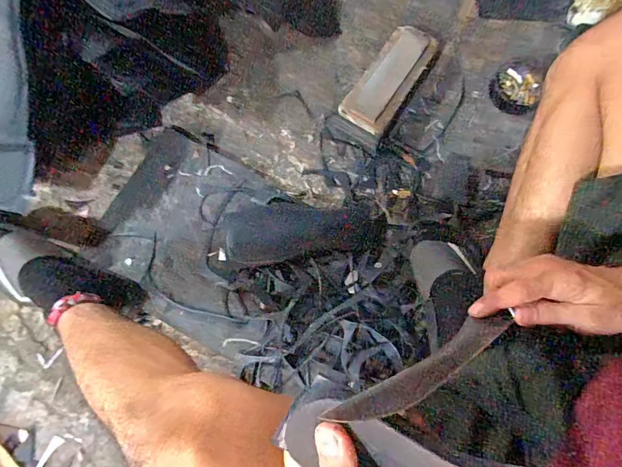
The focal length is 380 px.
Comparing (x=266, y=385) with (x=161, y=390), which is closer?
(x=161, y=390)

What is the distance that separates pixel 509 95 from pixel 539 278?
0.50 meters

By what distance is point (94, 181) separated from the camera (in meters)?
0.67

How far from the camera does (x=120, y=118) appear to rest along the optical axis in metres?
0.68

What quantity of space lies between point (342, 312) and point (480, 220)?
284 mm

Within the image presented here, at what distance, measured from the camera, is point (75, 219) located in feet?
2.14

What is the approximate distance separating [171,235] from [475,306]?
0.49 m

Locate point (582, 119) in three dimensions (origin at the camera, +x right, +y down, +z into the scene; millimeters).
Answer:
(303, -127, 428)

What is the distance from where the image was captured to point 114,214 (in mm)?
659

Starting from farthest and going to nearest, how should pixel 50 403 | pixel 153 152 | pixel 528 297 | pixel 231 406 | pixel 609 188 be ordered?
pixel 153 152 > pixel 50 403 > pixel 609 188 > pixel 528 297 > pixel 231 406

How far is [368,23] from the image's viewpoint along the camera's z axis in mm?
756

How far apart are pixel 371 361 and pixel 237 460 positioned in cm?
36.3

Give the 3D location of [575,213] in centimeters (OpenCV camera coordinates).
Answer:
(30.2, -2.2, 43.8)

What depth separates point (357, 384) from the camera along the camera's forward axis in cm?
56.3

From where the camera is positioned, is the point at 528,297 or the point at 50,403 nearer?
the point at 528,297

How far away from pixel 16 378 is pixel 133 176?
369mm

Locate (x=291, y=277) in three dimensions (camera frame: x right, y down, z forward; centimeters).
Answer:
(-3.2, 7.1, 60.9)

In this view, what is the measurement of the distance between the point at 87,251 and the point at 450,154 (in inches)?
26.21

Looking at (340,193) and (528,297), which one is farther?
(340,193)

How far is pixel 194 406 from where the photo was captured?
0.27 metres

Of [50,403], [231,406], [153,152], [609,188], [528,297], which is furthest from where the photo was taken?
[153,152]

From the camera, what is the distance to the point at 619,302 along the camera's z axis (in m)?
0.33

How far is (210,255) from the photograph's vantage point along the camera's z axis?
24.72 inches
